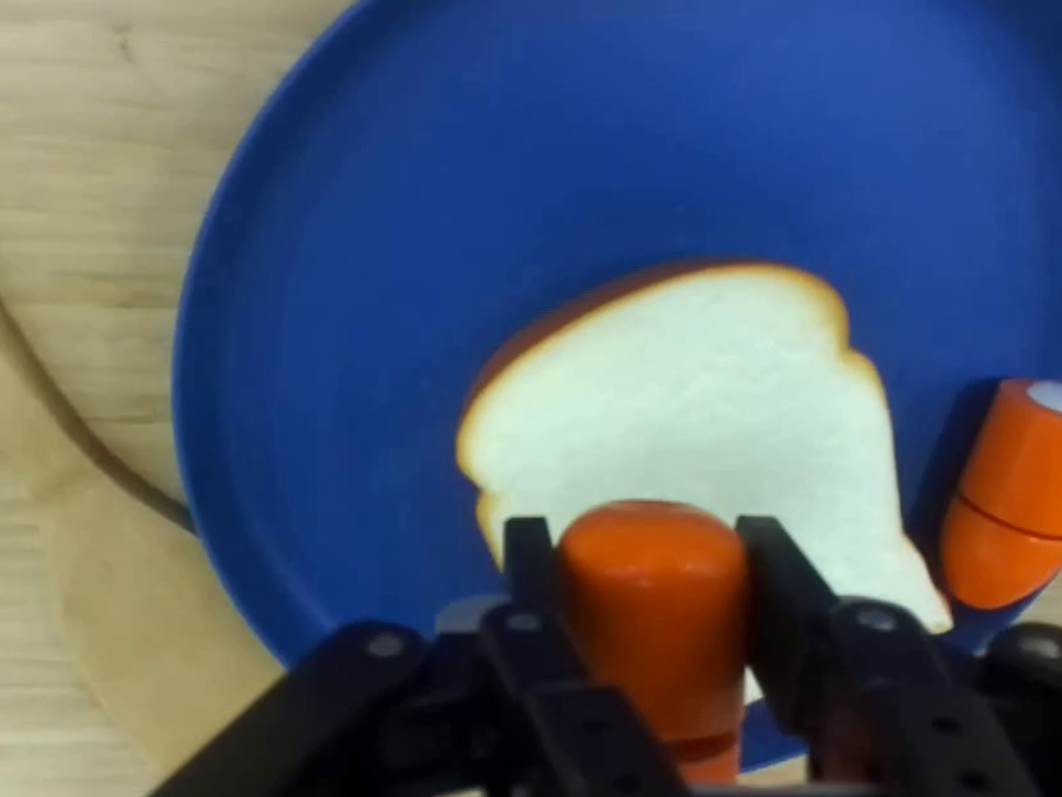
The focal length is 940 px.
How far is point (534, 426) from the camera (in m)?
0.230
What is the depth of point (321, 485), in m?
0.256
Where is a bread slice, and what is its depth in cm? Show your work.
Position in the image: (689, 392)
Opposite edges: (477, 383), (893, 455)
Size in pixels = √((893 - 477)² + (455 - 383)²) = 422 px
Actual size ≈ 10.8 cm
Distance from the camera = focal length · actual size / size in pixels = 940 · 10.8 / 422 = 24.1 cm
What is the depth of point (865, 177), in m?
0.229
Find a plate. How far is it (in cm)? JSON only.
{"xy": [507, 149], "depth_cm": 22.0}
